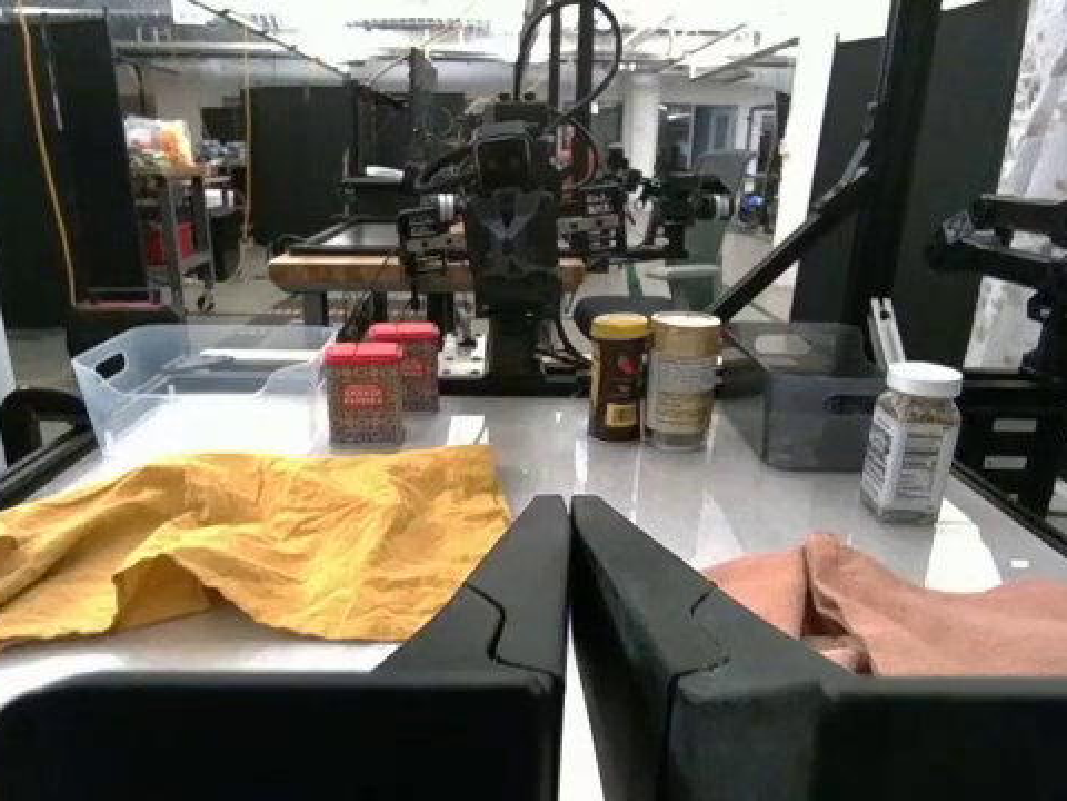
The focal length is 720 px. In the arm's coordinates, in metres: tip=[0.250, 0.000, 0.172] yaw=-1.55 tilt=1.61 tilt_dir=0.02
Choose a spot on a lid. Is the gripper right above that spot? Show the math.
Lid: pixel (925, 379)
Where the gripper would land: below the picture
Error right in the picture ≈ 0.262 m
Error up in the picture ≈ 0.355 m
Picture right, in the arm's axes = (cos(yaw), sin(yaw)) = (cos(-1.55), sin(-1.55)) = (0.021, -1.000)
Picture up, in the arm's axes = (-sin(yaw), cos(yaw)) = (1.000, 0.021)
Move = error right × picture right + error up × picture up = 0.262 × (0.021, -1.000) + 0.355 × (1.000, 0.021) = (0.361, -0.255) m
New position = tip + move = (0.250, 0.000) + (0.361, -0.255) = (0.611, -0.255) m
Distance to move = √(0.361² + (-0.255)²) = 0.442 m
Lined up (within 0.02 m)? 0.442 ≥ 0.02, so no
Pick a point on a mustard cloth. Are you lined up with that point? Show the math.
Mustard cloth: pixel (336, 544)
Where the gripper would land: below the picture
Error right in the picture ≈ -0.120 m
Error up in the picture ≈ 0.308 m
Picture right, in the arm's axes = (cos(yaw), sin(yaw)) = (cos(-1.55), sin(-1.55)) = (0.021, -1.000)
Picture up, in the arm's axes = (-sin(yaw), cos(yaw)) = (1.000, 0.021)
Move = error right × picture right + error up × picture up = -0.120 × (0.021, -1.000) + 0.308 × (1.000, 0.021) = (0.305, 0.126) m
New position = tip + move = (0.250, 0.000) + (0.305, 0.126) = (0.555, 0.126) m
Distance to move = √(0.305² + 0.126²) = 0.330 m
Lined up (within 0.02 m)? 0.330 ≥ 0.02, so no
